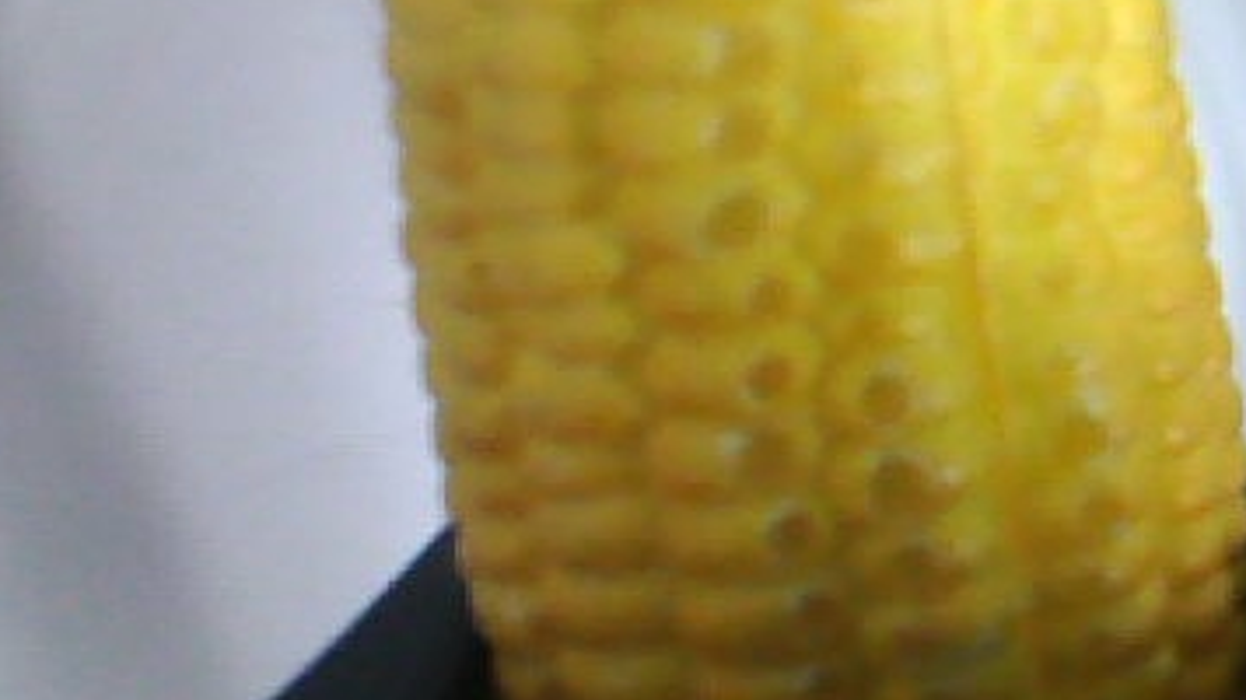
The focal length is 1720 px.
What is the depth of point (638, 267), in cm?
8.7
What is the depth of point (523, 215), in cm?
8.9
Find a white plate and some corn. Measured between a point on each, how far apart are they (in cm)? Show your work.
White plate: pixel (117, 439), depth ≈ 20.1 cm
Corn: pixel (824, 316), depth ≈ 8.8 cm
Difference in the image plane ≈ 8.8 cm
Depth difference = 20.1 − 8.8 = 11.3 cm
Straight-line distance = √(difference in the image plane² + depth difference²) = √(8.8² + 11.3²) = 14.3 cm
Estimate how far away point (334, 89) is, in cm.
20.7
